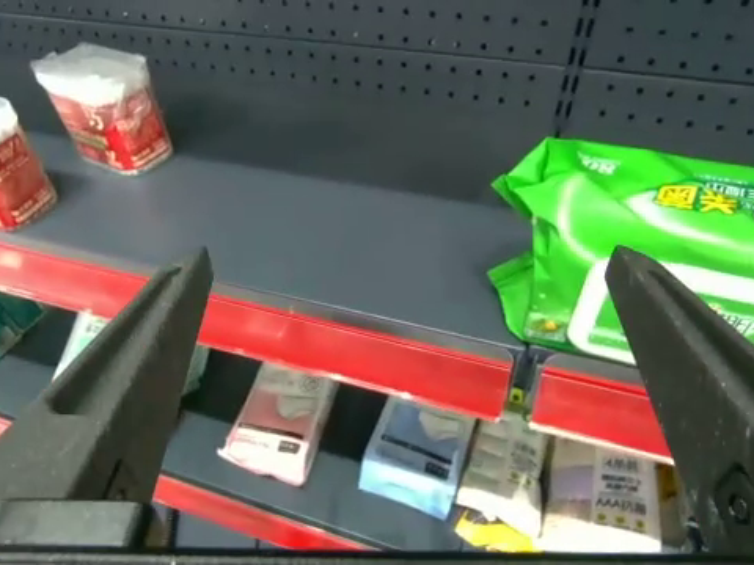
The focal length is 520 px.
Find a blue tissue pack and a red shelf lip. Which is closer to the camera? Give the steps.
Blue tissue pack: at (417, 452), depth: about 65.1 cm
Red shelf lip: at (451, 379), depth: about 30.5 cm
Compare the depths: 30.5 < 65.1
Closer to the camera: red shelf lip
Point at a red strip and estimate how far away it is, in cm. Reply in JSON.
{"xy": [597, 408], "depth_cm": 28.2}
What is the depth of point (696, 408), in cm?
9.2
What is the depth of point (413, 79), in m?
0.510
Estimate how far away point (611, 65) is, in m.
0.445
